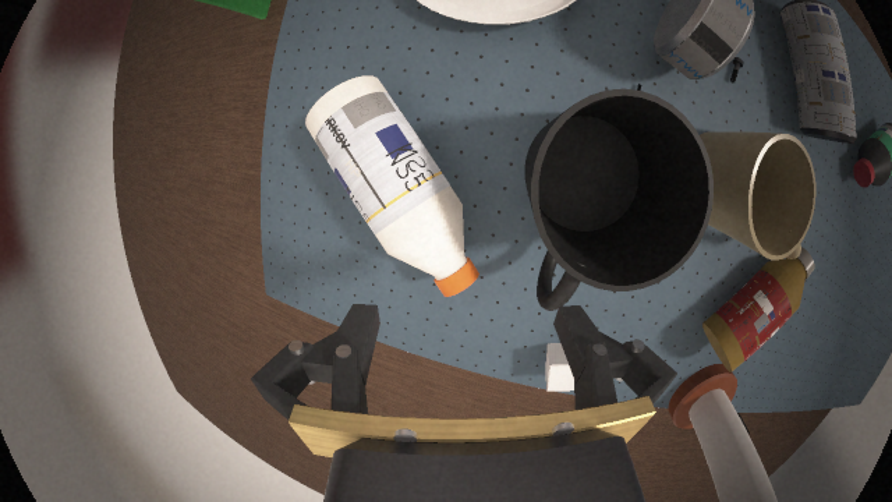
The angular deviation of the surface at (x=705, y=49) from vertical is 32 degrees.
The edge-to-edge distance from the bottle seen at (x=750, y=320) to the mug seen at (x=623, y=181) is 12.8 centimetres.
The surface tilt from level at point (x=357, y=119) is 27 degrees.
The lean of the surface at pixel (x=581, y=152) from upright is 90 degrees.
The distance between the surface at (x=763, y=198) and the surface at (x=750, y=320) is 9.8 centimetres.
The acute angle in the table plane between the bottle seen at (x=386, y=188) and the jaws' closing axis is 55 degrees.
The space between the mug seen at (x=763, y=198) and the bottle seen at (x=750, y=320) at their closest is 2.6 centimetres.
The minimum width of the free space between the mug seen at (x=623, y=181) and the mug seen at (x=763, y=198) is 3.7 centimetres.
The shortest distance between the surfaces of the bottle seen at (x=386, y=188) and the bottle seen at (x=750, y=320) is 21.1 centimetres.
